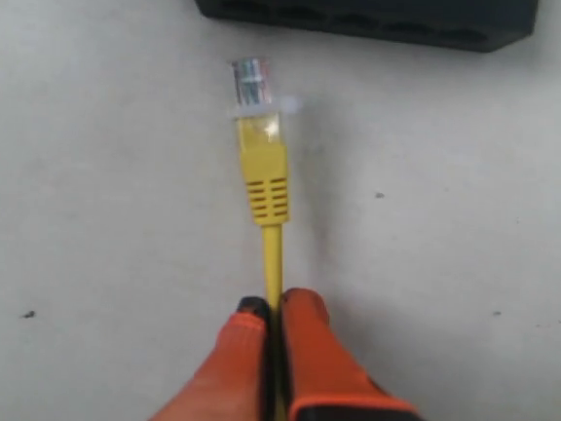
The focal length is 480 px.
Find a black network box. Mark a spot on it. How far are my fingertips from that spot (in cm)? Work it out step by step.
Where the fingertips would meet: pixel (276, 339), depth ≈ 12.0 cm
Black network box: pixel (467, 19), depth ≈ 11.5 cm
Ahead = object depth − fingertip depth = 11.5 − 12.0 = -0.5 cm
Right of the fingertips ≈ 4.5 cm
Down from the fingertips ≈ -7.8 cm
Distance = √(ahead² + right² + down²) = √((-0.5)² + 4.5² + (-7.8)²) = 9.0 cm
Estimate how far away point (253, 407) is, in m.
0.07
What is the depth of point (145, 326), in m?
0.14
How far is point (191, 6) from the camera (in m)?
0.14
